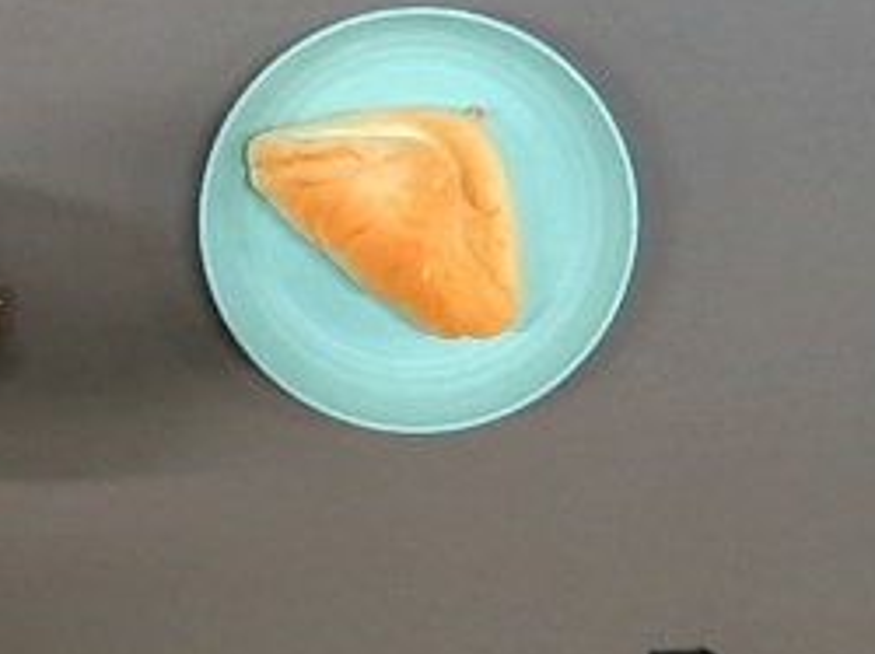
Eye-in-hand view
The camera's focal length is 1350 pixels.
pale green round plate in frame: Yes
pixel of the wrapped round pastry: Not in this picture
